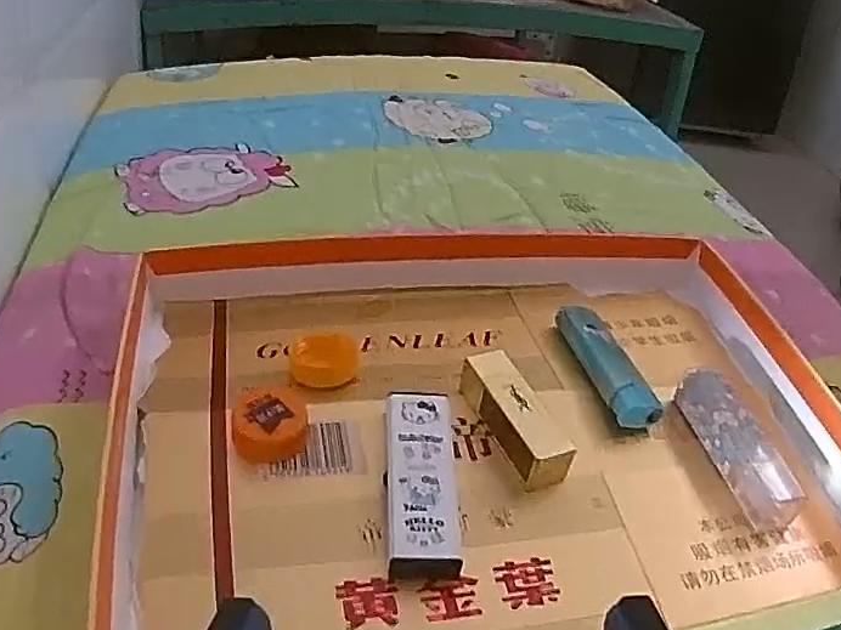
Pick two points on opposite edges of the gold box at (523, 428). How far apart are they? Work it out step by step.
Actual size ≈ 6.4 cm
Opposite edges: (473, 355), (560, 482)
Apparent size = sqrt((560 - 473)^2 + (482 - 355)^2) = 154 px
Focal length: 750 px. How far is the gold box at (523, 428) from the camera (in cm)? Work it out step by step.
Depth = focal length * actual size / apparent size = 750 * 6.4 / 154 = 31.2 cm
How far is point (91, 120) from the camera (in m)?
0.567
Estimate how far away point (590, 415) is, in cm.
31.9
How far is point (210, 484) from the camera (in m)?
0.266
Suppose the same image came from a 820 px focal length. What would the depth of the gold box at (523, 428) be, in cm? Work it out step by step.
Depth = focal length * actual size / apparent size = 820 * 6.4 / 154 = 34.1 cm
